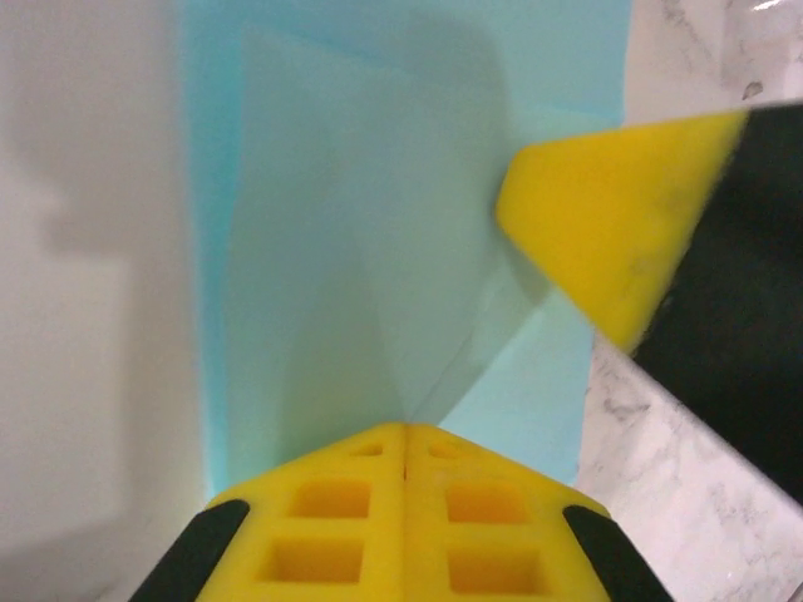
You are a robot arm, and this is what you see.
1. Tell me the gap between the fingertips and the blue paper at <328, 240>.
45mm
